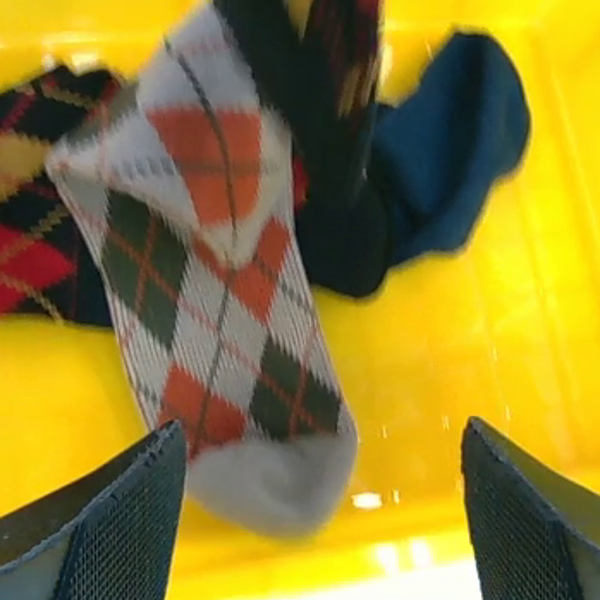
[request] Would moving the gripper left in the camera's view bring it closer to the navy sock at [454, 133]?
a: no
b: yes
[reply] a
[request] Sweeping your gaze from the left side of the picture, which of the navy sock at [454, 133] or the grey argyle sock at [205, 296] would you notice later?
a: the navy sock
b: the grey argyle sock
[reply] a
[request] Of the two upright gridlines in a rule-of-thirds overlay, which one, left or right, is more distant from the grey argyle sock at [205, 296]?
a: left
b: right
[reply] b
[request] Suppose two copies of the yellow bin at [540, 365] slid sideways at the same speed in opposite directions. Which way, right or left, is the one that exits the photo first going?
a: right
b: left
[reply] a
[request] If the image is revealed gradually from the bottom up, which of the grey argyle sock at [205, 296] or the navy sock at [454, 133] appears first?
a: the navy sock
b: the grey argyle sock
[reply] b
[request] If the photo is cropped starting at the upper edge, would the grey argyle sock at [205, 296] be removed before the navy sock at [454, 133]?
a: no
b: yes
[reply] a
